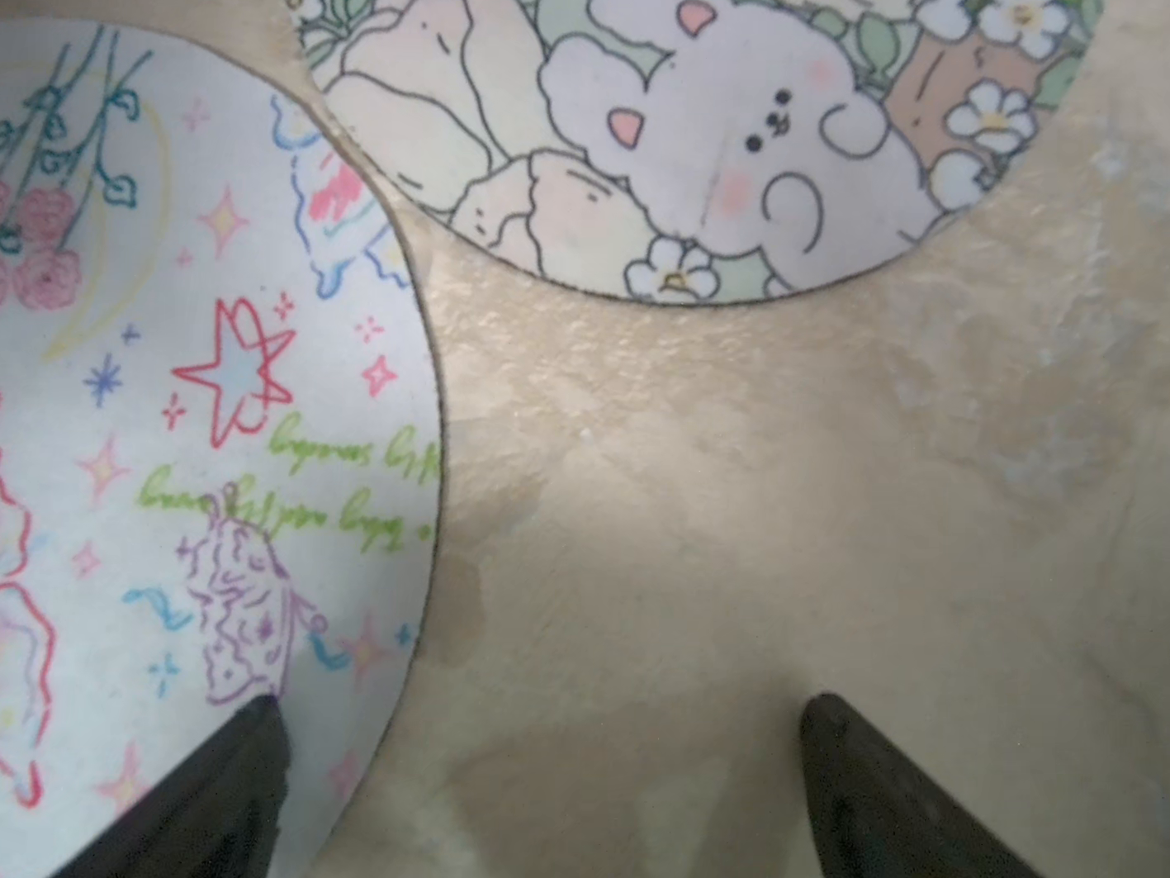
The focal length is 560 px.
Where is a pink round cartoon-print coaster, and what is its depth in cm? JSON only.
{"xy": [689, 116], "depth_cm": 11.4}
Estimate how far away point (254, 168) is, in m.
0.12
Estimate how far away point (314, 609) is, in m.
0.10
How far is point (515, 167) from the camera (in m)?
0.11
